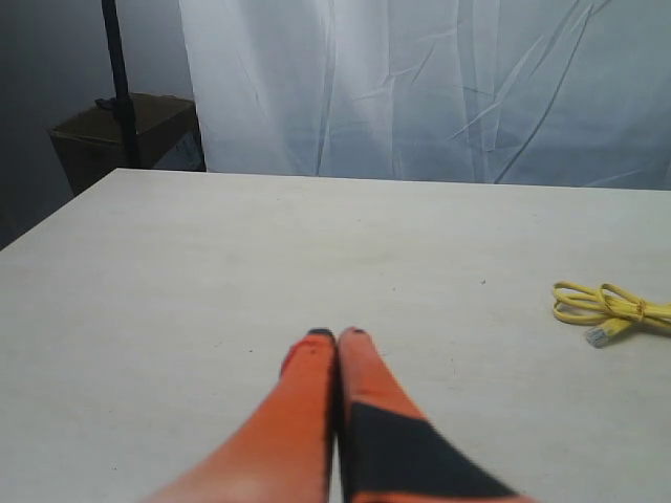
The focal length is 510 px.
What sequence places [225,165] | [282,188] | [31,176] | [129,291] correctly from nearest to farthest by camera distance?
[129,291]
[282,188]
[225,165]
[31,176]

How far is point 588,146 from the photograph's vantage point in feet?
2.48

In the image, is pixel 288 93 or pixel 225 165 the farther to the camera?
pixel 225 165

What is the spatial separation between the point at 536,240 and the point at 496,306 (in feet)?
0.43

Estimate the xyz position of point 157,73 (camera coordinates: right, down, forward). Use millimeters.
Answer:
(-331, -290, 975)

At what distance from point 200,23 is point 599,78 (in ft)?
1.84

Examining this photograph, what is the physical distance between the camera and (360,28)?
730 millimetres

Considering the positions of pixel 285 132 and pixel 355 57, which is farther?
pixel 285 132

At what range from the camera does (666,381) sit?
372mm

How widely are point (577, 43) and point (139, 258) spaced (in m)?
0.61

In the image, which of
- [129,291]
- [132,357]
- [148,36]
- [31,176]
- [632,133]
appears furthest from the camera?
[31,176]

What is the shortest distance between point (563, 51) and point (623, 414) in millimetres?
521

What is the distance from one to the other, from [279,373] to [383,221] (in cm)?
25.5

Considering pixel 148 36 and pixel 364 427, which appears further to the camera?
pixel 148 36

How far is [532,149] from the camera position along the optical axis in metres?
0.77

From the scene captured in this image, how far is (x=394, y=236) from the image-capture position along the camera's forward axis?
560 millimetres

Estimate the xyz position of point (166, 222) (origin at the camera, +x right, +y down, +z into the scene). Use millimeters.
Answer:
(-193, -6, 594)

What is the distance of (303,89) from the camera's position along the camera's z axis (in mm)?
777

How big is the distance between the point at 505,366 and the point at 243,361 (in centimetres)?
19.8

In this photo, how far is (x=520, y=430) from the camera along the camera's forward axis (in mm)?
339

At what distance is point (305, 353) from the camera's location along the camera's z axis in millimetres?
100

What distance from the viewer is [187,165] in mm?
975

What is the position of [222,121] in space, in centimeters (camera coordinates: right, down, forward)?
(-17.4, -16.8, 80.9)
